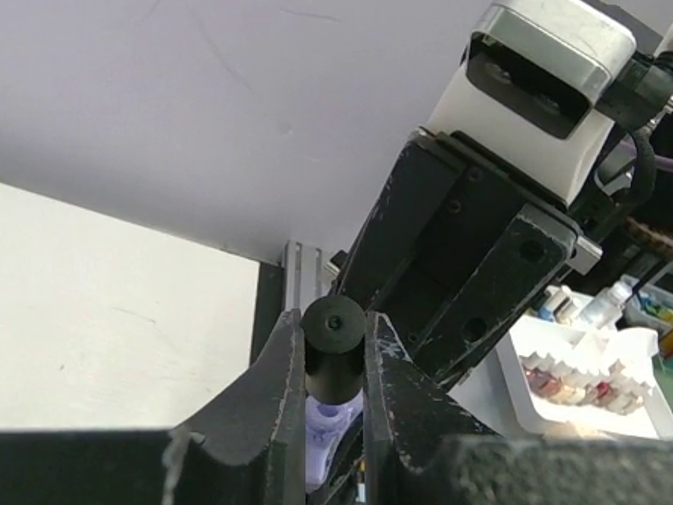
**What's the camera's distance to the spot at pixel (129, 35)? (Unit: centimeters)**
approx. 63 centimeters

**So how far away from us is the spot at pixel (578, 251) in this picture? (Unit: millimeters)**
approx. 210 millimeters

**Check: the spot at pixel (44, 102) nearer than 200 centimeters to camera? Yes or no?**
yes

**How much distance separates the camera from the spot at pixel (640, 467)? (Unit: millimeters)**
approx. 33 millimeters

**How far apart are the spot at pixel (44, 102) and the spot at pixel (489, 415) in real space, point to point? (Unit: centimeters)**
approx. 66 centimeters

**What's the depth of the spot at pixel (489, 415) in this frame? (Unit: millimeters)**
approx. 765 millimeters

